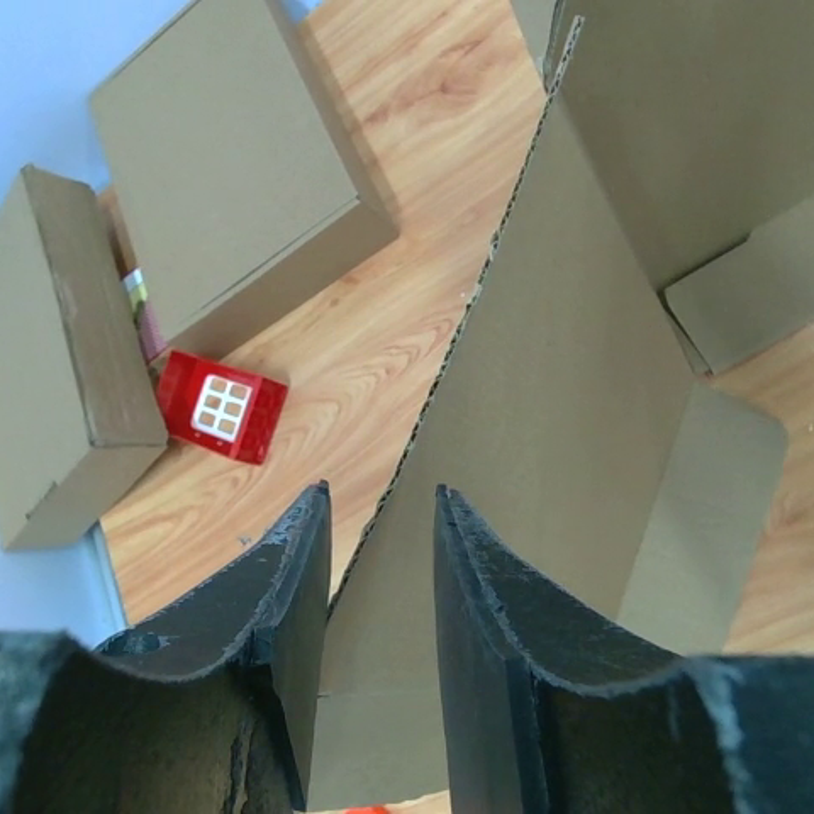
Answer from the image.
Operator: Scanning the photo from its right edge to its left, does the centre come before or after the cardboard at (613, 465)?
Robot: After
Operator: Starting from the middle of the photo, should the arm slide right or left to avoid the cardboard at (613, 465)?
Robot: Left
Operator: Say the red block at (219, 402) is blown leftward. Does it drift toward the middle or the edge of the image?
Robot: The edge
